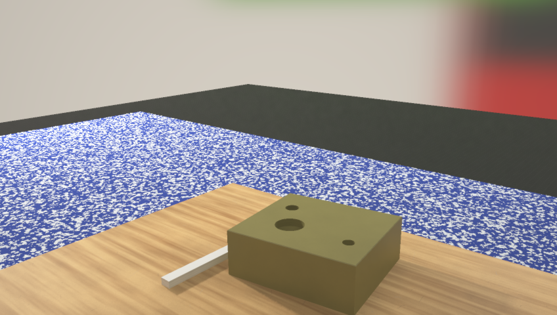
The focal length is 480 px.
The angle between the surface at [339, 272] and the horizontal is 90°.
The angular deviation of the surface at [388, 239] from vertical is 0°.
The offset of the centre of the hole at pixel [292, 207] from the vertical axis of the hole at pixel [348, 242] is 73mm.
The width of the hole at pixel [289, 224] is 23mm.
